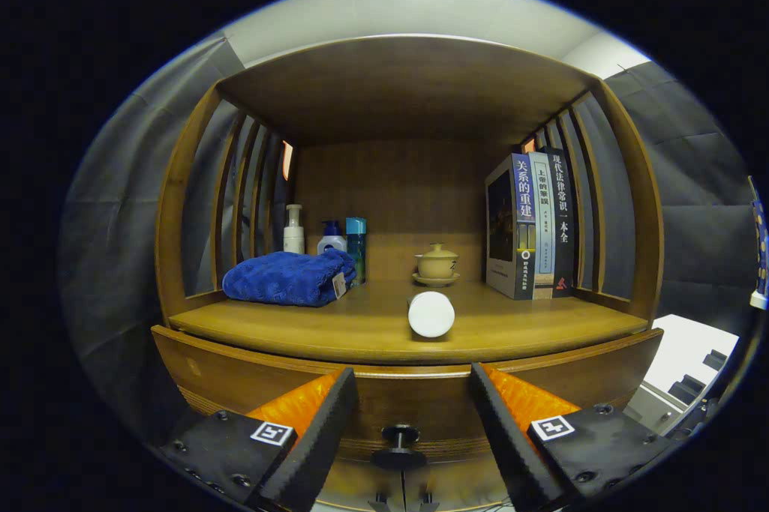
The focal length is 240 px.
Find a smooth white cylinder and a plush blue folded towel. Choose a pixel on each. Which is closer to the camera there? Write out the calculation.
Smooth white cylinder: at (431, 315), depth ≈ 18.9 cm
Plush blue folded towel: at (286, 277), depth ≈ 28.4 cm
Depths: 18.9 < 28.4
Answer: smooth white cylinder
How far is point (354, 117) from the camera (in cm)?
37.7
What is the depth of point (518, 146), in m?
0.480
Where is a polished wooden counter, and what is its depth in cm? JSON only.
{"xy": [526, 332], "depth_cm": 19.9}
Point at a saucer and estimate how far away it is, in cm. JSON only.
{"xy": [436, 282], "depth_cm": 44.5}
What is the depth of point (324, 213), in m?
0.517
